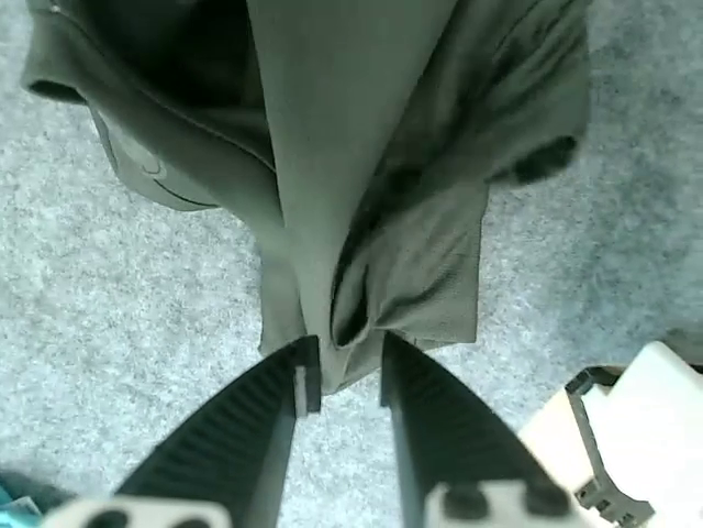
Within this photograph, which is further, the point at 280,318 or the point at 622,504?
the point at 622,504

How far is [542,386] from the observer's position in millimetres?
211

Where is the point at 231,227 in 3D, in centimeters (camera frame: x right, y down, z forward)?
(-4.5, -1.4, 18.9)

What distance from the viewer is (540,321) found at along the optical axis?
20.2 cm

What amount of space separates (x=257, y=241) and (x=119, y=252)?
0.176ft

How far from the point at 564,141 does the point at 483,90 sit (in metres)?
0.035

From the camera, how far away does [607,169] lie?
18.2 centimetres

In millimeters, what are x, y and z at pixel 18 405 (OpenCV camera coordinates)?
(-145, 61, 217)

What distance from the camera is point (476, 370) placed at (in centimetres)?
21.1

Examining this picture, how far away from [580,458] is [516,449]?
0.189m

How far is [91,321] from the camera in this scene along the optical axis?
20.2cm

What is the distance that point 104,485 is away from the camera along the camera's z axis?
237mm

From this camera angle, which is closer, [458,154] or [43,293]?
[458,154]

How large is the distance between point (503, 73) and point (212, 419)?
141mm

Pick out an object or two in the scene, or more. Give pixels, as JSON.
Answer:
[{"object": "olive shirt", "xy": [363, 164]}]

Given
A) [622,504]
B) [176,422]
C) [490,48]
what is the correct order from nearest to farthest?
[490,48] → [176,422] → [622,504]

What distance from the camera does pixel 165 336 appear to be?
0.206 meters

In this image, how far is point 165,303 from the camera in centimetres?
20.0
